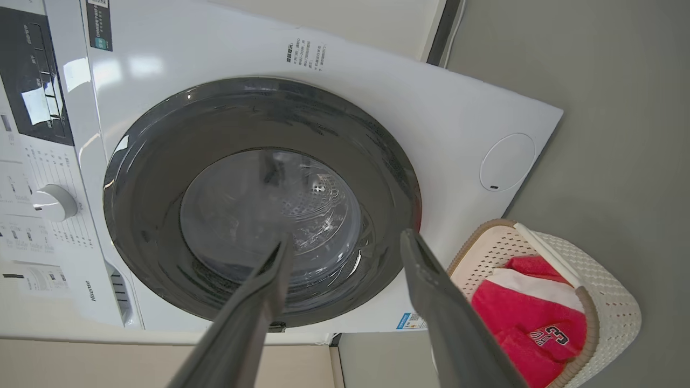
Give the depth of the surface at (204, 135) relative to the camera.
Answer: ~32.2 centimetres
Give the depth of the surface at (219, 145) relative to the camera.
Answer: ~33.6 centimetres
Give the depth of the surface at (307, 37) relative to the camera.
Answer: ~32.1 centimetres
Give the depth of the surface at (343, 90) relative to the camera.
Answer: ~35.4 centimetres
